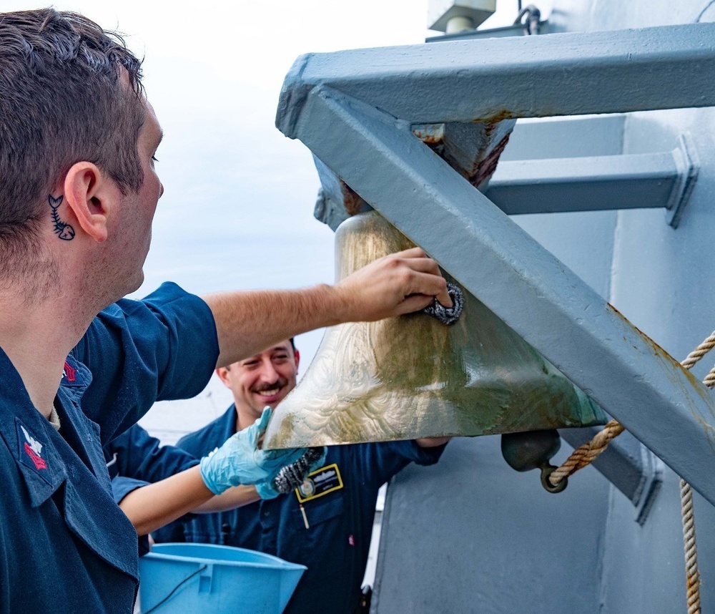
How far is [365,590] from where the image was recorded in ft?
7.60

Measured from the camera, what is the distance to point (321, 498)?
228 cm

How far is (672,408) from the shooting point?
72 cm

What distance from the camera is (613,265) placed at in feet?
6.32

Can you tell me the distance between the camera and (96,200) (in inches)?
33.7

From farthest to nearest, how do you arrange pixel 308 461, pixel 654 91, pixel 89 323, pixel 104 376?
1. pixel 308 461
2. pixel 104 376
3. pixel 89 323
4. pixel 654 91

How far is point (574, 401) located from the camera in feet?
3.26

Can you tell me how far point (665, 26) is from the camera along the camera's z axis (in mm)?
749

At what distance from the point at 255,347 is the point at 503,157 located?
46.9 inches

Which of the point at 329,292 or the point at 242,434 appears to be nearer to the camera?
the point at 329,292

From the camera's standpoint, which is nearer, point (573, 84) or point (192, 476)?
point (573, 84)

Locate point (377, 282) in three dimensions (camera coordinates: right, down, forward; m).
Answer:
(0.03, -0.03, 1.11)

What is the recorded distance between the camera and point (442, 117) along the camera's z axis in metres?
0.78

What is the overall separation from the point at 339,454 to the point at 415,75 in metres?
1.72

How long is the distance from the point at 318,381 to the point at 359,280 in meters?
0.16

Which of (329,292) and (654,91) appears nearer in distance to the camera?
(654,91)

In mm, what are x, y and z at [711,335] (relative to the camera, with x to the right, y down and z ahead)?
(428, 35, 956)

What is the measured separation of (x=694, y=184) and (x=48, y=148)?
3.41 feet

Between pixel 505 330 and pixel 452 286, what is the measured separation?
101 millimetres

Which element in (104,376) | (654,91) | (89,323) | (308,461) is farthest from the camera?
(308,461)

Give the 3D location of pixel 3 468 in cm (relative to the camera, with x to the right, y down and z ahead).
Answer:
(-32, 15, 72)

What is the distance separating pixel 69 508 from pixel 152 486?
1.09 m

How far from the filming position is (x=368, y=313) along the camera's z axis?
1.13 metres
